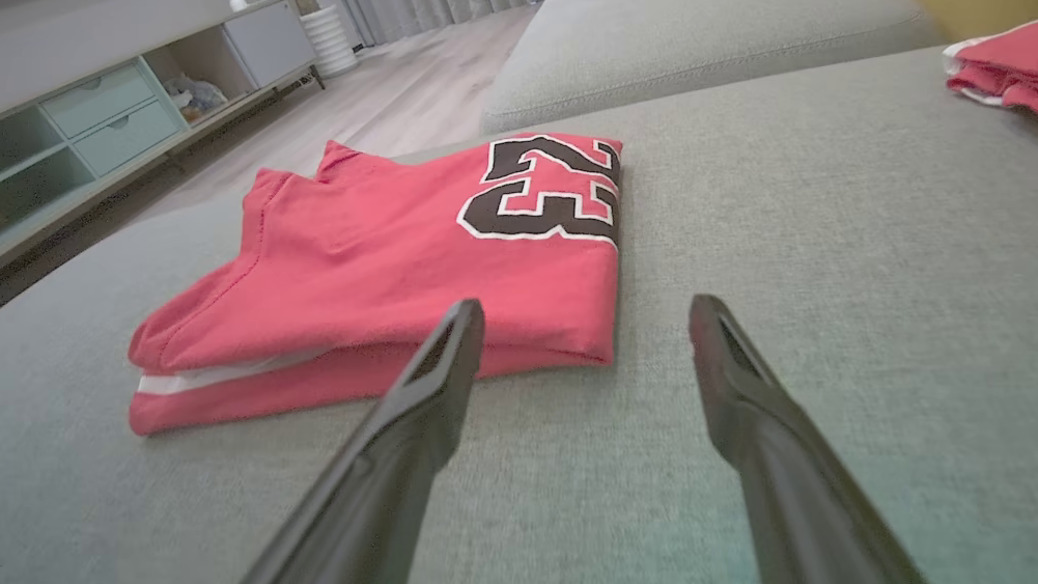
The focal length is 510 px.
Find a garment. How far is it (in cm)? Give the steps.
Location: (383, 240)
Edges: (173, 298), (617, 230)
Apparent size = sqrt((617 - 173)^2 + (298 - 230)^2) = 449 px
Actual size: about 20.2 cm
Distance = focal length * actual size / apparent size = 510 * 20.2 / 449 = 22.9 cm
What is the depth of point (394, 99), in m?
2.27
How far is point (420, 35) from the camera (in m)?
3.59
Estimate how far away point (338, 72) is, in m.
3.19
